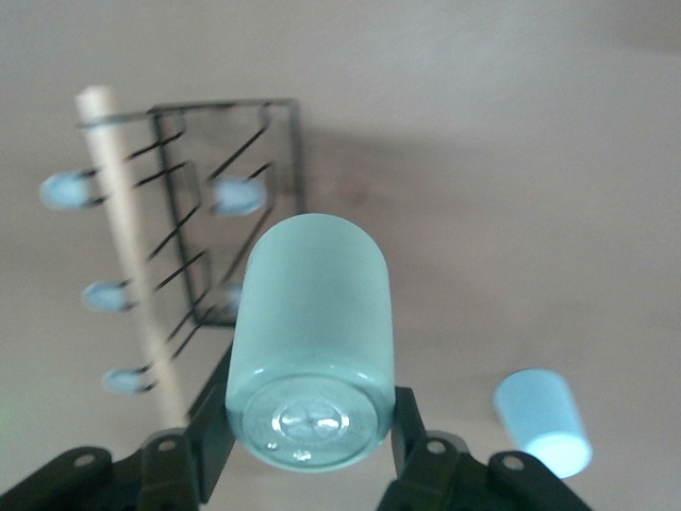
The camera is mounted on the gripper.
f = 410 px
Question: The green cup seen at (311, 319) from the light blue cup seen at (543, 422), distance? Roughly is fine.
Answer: Around 33 centimetres.

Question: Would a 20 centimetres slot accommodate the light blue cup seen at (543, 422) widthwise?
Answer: Yes

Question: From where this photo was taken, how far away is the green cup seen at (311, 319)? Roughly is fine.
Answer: 14 centimetres or so.

